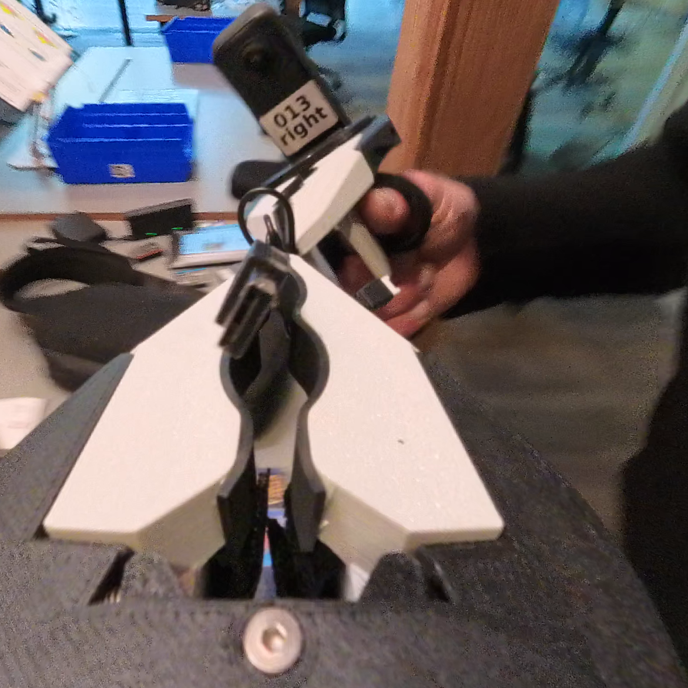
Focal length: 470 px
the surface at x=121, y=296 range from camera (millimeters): 633
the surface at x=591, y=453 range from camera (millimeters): 1600
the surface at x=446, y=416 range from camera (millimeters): 85
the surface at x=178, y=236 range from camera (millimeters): 852
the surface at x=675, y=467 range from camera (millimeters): 284
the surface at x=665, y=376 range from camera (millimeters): 1866
